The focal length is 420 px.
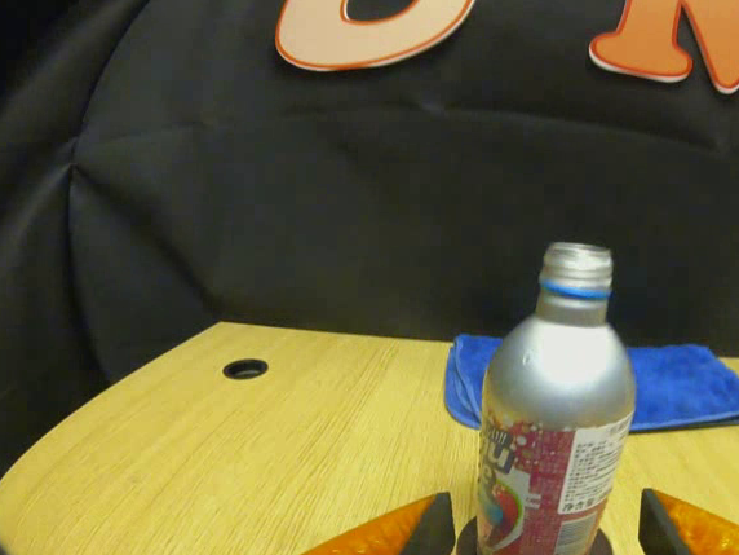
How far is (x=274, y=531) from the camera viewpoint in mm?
229

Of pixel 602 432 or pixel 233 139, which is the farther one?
pixel 233 139

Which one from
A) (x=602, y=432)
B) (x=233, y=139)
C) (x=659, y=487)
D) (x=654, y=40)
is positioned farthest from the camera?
(x=233, y=139)

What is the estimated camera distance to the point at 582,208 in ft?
1.319

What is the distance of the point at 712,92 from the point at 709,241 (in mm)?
214

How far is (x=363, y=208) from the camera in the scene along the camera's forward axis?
471 mm

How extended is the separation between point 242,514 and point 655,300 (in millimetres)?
504

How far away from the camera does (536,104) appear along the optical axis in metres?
0.379

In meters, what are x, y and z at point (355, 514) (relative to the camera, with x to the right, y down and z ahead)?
(-0.025, 0.177, 0.243)

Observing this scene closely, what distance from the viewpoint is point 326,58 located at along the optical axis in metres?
0.421

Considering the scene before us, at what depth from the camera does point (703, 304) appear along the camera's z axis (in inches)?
15.31

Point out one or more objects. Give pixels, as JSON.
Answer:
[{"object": "water bottle", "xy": [556, 436]}]

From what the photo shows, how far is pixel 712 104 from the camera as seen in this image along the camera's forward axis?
31.5 centimetres

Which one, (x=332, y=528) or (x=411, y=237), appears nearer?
(x=332, y=528)

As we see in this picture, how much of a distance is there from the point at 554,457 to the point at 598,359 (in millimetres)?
44

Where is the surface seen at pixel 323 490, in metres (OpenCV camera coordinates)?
(-0.048, 0.170, 0.269)

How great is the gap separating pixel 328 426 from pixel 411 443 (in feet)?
0.263

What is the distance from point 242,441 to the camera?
33.4 centimetres
